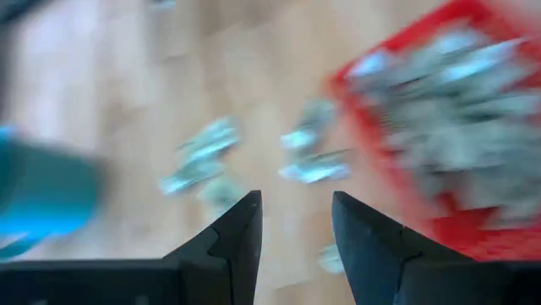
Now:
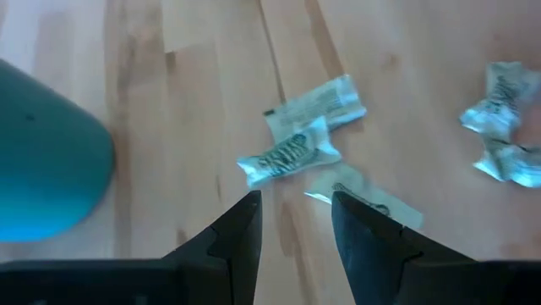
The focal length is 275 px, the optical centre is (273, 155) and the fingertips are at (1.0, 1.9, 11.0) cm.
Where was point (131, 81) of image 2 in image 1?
[110, 129]
